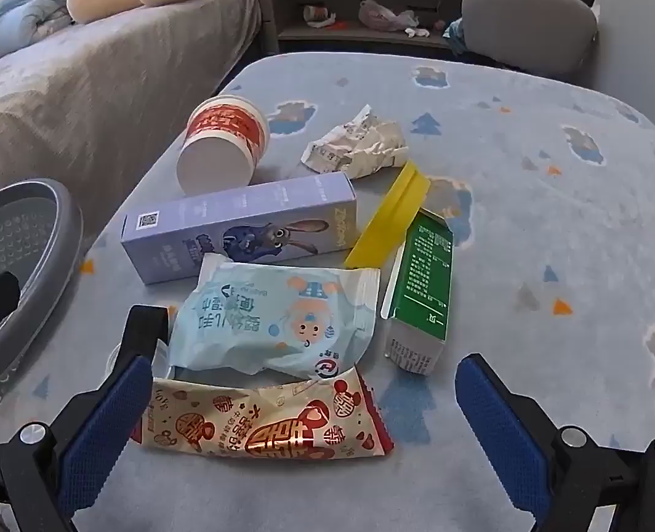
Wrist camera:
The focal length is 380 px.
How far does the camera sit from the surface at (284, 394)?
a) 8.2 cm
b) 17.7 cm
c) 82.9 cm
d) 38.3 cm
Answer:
b
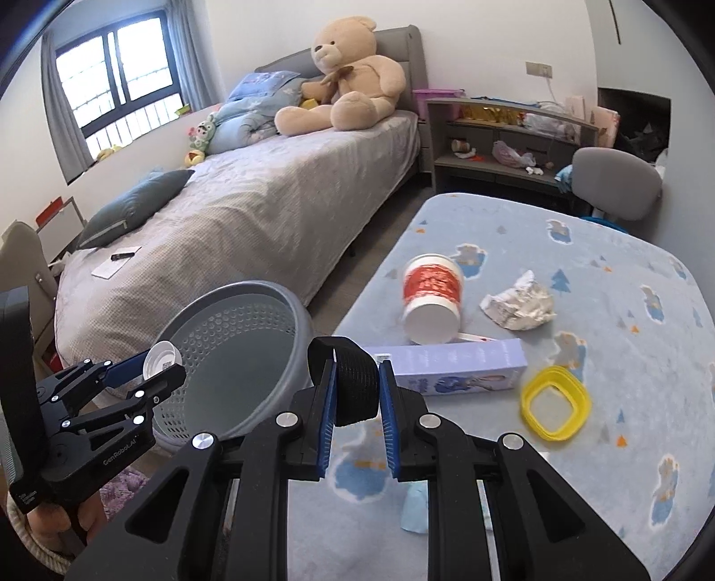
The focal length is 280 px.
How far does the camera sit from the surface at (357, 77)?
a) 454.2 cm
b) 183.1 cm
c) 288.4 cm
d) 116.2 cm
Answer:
d
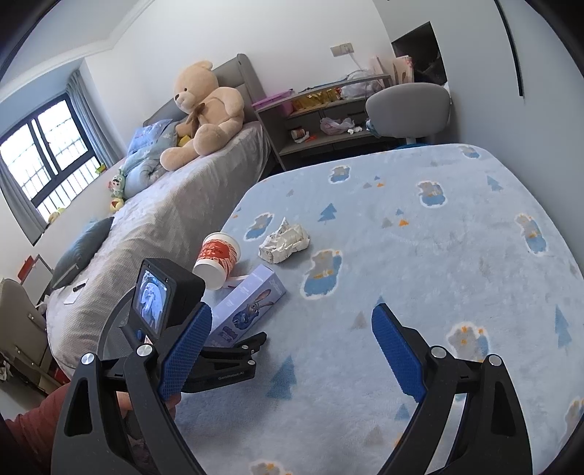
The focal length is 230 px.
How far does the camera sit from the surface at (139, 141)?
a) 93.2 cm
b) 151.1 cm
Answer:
b
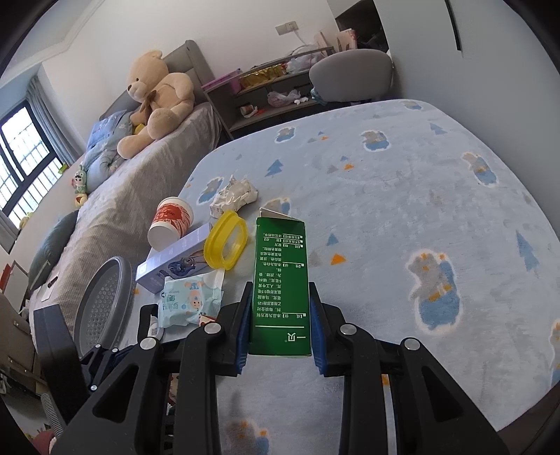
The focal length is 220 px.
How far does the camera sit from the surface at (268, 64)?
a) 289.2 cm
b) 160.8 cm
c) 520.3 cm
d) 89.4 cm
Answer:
d
